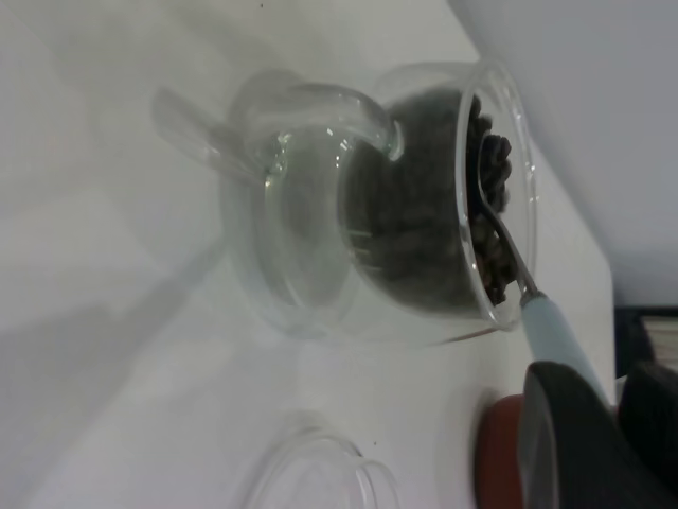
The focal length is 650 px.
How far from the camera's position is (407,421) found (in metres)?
0.323

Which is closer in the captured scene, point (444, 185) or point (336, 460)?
point (444, 185)

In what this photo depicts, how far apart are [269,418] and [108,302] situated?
80mm

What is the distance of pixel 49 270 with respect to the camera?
0.514 ft

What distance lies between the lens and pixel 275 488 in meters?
0.228

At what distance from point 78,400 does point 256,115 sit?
0.116 m

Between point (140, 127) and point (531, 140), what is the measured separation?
0.493 m

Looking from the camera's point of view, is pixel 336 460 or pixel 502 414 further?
pixel 502 414

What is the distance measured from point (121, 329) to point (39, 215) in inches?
1.44

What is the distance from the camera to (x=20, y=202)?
0.151 m

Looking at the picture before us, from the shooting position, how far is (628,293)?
117.1 cm

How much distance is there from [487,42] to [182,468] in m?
0.388

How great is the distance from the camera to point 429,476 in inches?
13.47

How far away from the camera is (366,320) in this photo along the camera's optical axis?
0.293 meters

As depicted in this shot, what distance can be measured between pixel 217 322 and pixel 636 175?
24.21 inches

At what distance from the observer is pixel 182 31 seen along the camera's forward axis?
201 mm

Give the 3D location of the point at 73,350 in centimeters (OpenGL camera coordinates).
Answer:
(-6.7, -2.2, -16.1)

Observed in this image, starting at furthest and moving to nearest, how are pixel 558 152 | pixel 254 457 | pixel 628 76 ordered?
1. pixel 558 152
2. pixel 628 76
3. pixel 254 457

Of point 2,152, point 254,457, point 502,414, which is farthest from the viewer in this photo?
point 502,414

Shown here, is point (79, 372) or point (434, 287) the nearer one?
point (79, 372)

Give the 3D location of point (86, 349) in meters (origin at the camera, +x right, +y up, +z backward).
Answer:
(-0.065, -0.022, -0.165)

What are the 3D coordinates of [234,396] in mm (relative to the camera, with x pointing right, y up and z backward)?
(-36, -44, -212)

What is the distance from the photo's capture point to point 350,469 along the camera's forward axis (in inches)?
10.72
